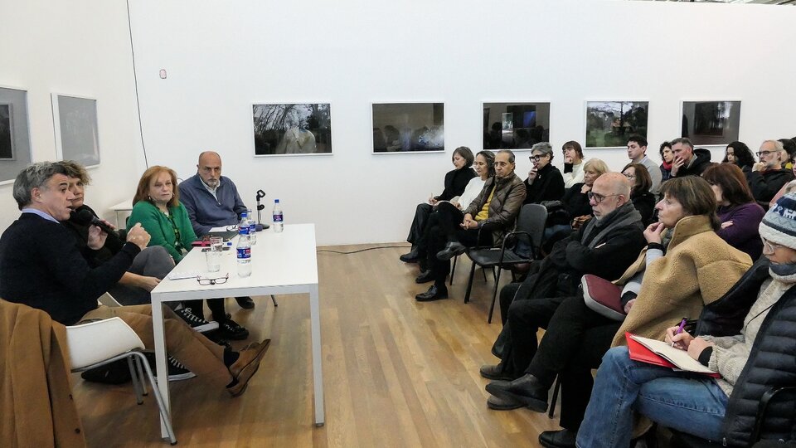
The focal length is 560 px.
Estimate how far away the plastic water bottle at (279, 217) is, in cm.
457.0
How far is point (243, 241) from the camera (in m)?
3.133
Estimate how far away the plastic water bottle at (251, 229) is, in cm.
441.8
